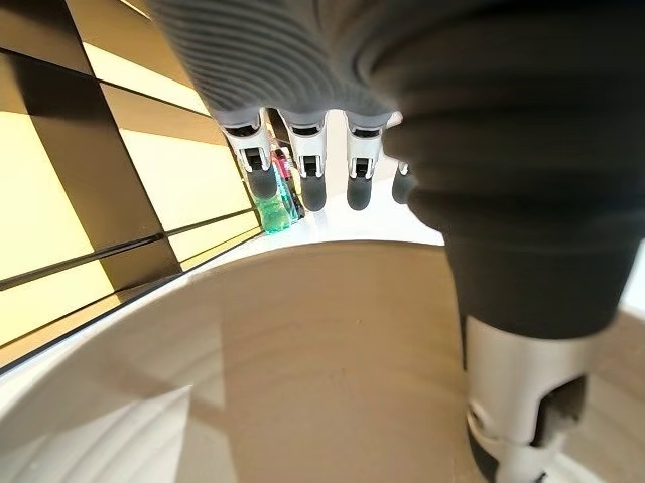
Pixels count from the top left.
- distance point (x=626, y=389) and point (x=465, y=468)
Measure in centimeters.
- The distance is about 5.5 cm.
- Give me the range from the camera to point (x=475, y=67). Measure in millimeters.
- 45 mm from the camera.
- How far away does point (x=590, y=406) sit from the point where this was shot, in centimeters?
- Maybe 8.2 cm.
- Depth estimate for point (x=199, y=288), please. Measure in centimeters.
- It's 12.3 cm away.
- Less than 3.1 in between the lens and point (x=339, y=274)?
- No.
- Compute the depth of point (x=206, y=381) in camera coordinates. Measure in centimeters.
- Roughly 13.3 cm from the viewpoint.
